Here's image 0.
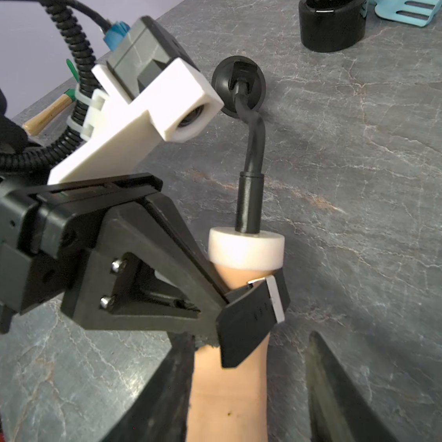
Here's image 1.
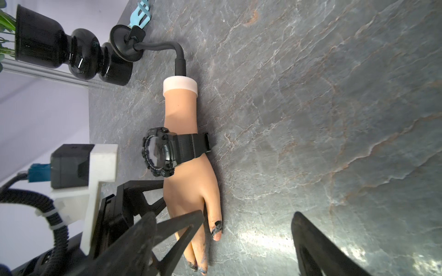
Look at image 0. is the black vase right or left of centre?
Right.
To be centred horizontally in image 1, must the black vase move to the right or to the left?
Right.
